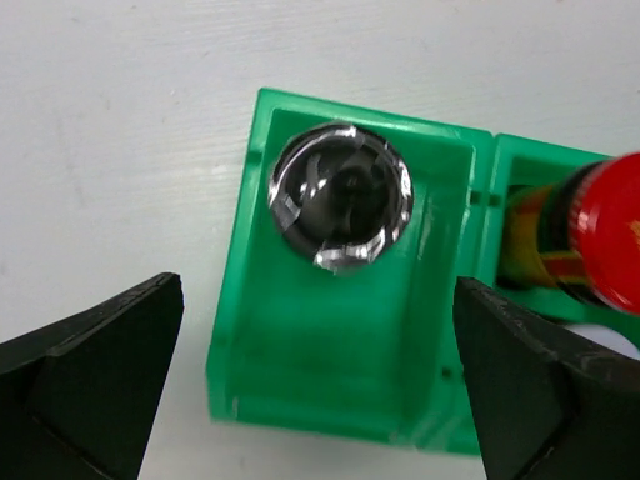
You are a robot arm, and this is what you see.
(1) Is the red-lidded jar seen at (633, 234) positioned to the left or right of the gripper in this frame?
Solution: Right
(2) Q: lateral offset of the silver-lidded jar seen at (340, 196) from the end effector's fingertips. Report lengths in meters.
Solution: 0.008 meters to the right
(3) How far are you from the green tray seen at (319, 350)? Measure from the fingertips. Report lengths in meters.
Solution: ~0.173 meters
(4) Would the hand remain short of the silver-lidded jar seen at (340, 196) following a 0.1 meters forward move along its axis? (yes/no)
Solution: No
(5) Tool tip moves 0.05 meters along its heading. Still short of the red-lidded jar seen at (633, 234) afterwards? (yes/no)
Solution: No
